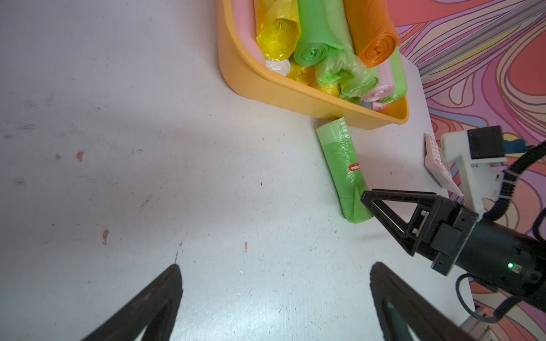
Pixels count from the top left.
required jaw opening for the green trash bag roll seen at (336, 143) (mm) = 41
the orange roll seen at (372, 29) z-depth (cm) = 21.5
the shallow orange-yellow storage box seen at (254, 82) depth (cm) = 19.9
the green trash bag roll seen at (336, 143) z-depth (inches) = 11.0
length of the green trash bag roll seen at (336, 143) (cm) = 14.2
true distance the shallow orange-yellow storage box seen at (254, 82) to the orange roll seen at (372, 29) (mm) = 146
